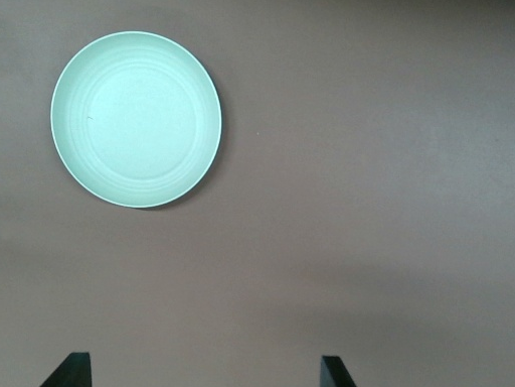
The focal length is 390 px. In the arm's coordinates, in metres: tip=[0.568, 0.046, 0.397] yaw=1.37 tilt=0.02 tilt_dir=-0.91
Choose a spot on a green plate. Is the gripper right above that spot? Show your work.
Green plate: at (136, 119)
Going straight down, the gripper lands at: (229, 225)
Error right in the image ≈ -0.125 m
Error up in the image ≈ 0.149 m
Image right, in the arm's axes = (cos(yaw), sin(yaw)) = (cos(1.37), sin(1.37)) = (0.199, 0.980)
Image up, in the arm's axes = (-sin(yaw), cos(yaw)) = (-0.980, 0.199)
Move = error right * image right + error up * image up = -0.125 * (0.199, 0.980) + 0.149 * (-0.980, 0.199) = (-0.171, -0.093) m
Target = tip + move = (0.568, 0.046) + (-0.171, -0.093) = (0.397, -0.047) m
Length of the move = sqrt((-0.171)^2 + (-0.093)^2) = 0.195 m
Lined up (within 0.02 m)? 0.195 >= 0.02, so no
